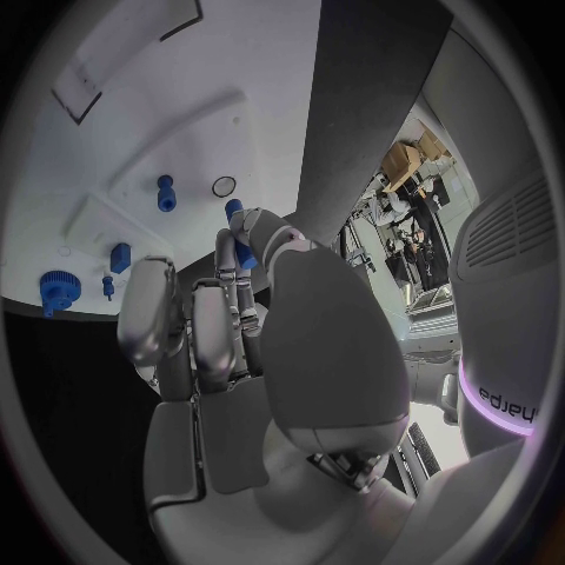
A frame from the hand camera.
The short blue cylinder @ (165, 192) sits 8 cm from the camera.
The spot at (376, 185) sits 211 cm from the camera.
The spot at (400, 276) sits 272 cm from the camera.
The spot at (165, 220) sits 12 cm from the camera.
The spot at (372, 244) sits 307 cm from the camera.
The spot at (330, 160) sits 17 cm from the camera.
